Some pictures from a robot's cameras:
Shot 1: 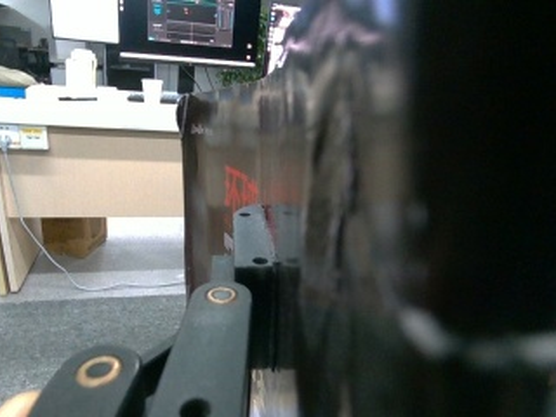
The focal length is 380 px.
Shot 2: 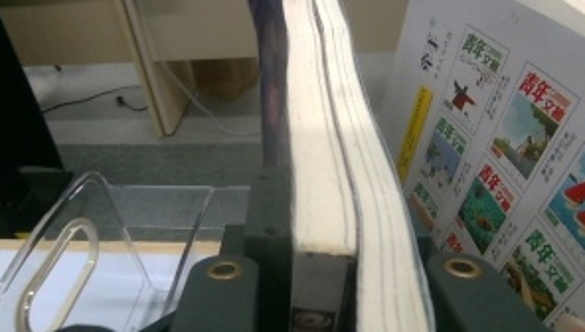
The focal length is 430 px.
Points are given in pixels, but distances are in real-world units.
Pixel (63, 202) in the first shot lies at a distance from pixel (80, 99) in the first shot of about 0.4 m.
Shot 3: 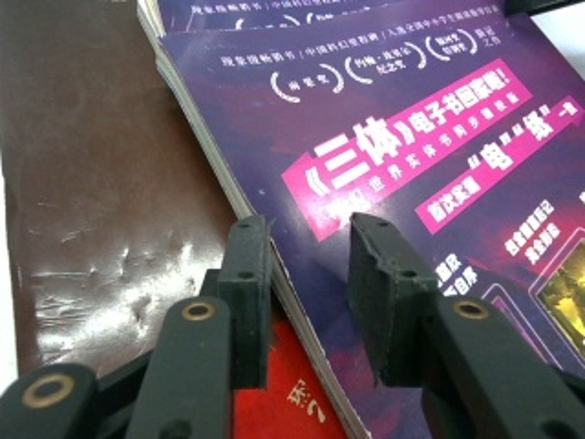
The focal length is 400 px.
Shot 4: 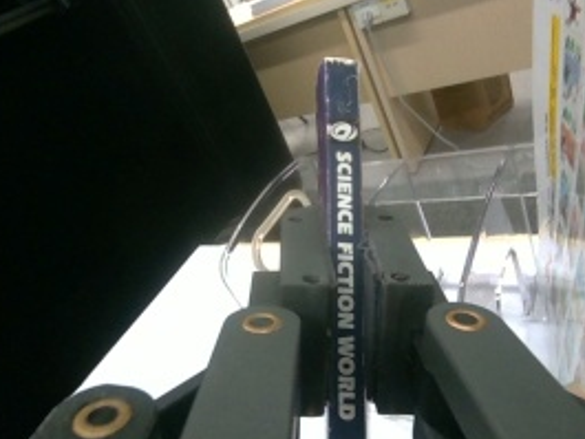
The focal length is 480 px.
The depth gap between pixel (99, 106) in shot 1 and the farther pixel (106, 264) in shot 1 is 0.4 m.
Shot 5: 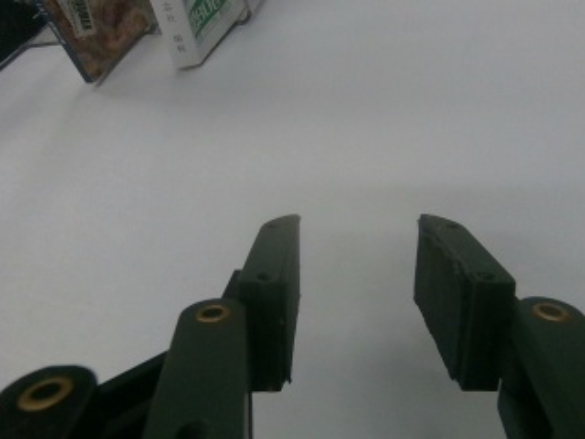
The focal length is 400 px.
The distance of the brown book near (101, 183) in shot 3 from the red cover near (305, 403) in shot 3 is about 0.1 m.
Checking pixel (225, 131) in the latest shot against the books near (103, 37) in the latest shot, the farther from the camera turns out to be the books near (103, 37) in the latest shot.
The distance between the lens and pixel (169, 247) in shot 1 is 1.9 m.
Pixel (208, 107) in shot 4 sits 1.6 m from the camera.
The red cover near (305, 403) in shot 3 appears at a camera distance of 0.1 m.
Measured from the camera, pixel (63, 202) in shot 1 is 1.3 m away.
